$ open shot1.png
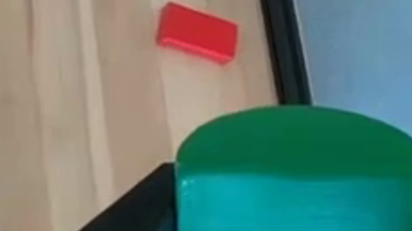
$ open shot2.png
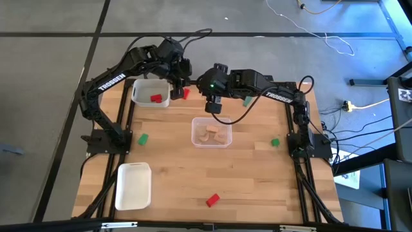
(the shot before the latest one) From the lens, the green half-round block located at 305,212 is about 8.9 cm away.
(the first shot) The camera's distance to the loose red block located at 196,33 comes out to 44.9 cm.
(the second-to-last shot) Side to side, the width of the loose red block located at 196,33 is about 3.6 cm.
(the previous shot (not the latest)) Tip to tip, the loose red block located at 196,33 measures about 6.5 cm.
